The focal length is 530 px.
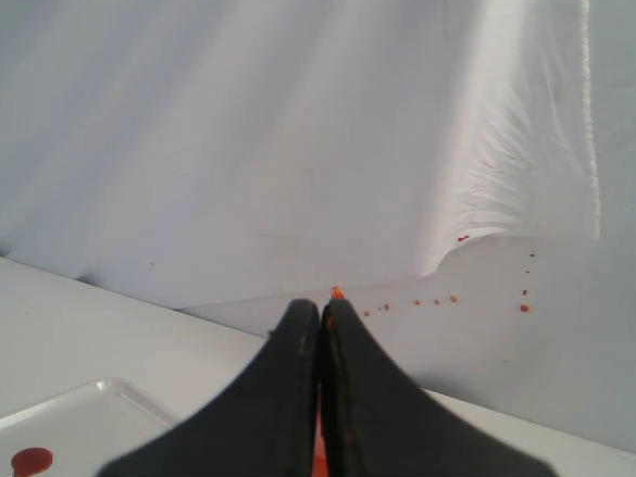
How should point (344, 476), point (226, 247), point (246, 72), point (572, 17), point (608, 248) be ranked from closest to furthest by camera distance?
point (344, 476) < point (572, 17) < point (608, 248) < point (246, 72) < point (226, 247)

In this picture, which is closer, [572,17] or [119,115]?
[572,17]

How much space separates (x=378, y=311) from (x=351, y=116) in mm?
251

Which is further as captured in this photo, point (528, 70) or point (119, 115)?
point (119, 115)

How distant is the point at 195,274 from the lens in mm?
784

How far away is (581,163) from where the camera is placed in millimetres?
555

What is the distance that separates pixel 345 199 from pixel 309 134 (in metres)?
0.091

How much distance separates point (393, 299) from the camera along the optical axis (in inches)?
26.99

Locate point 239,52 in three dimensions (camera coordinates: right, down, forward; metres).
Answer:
(-0.098, -0.232, 0.661)

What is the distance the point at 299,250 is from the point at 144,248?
0.259 metres

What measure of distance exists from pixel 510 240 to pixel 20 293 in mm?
701

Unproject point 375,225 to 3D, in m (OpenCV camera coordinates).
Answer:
(0.069, -0.016, 0.646)

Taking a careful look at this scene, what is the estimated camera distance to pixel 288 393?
78 mm

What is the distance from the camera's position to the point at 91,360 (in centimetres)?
66.8

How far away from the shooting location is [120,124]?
2.490 ft

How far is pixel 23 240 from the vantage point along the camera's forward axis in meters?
0.902

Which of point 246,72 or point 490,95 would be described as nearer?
point 490,95

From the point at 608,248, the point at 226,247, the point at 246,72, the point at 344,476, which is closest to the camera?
the point at 344,476

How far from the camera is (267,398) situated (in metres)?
0.076

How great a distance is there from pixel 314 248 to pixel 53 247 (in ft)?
1.529

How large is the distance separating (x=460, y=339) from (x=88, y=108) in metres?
0.607

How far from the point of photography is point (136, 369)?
65.7 centimetres

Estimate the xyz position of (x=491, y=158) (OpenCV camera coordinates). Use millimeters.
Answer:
(184, -85, 569)
